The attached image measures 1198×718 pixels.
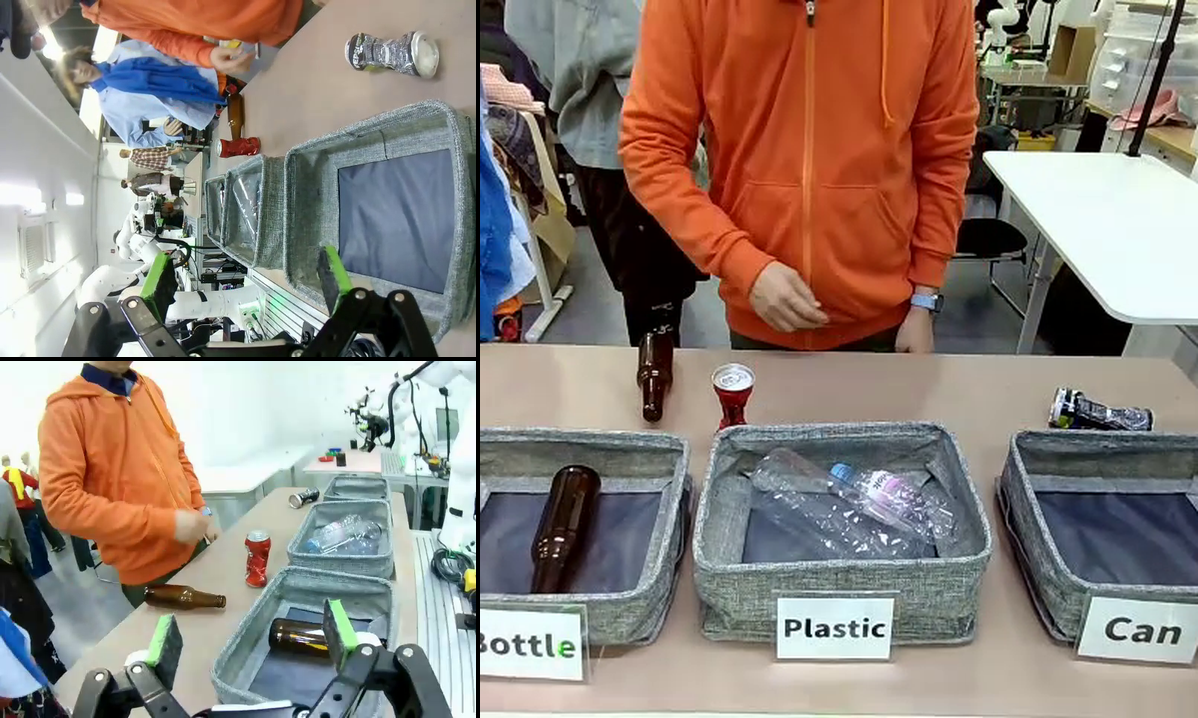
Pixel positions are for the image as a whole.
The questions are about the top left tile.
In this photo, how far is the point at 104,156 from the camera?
5.250 m

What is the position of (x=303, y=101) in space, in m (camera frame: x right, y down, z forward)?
(0.139, -0.173, 0.540)

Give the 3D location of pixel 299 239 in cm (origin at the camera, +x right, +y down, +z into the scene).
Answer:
(10.1, 9.2, 42.3)

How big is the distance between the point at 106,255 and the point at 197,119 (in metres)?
4.879

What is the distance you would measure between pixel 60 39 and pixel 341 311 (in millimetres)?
6130

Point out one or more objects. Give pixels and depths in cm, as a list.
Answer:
- can basket (312,224): 43.4 cm

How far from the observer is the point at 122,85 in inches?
44.89

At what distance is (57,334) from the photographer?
2.382 meters

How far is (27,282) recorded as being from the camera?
198.9 centimetres

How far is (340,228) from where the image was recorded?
400mm

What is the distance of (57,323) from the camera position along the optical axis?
2.482 metres

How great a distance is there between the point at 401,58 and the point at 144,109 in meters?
1.183

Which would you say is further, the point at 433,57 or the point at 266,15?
the point at 266,15

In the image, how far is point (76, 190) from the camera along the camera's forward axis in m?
3.912

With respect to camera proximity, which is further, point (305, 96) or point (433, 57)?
point (305, 96)

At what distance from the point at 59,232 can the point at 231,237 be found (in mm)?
3461

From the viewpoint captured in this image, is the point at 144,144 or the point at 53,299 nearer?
the point at 144,144

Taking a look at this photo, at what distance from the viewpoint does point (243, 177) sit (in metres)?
0.739
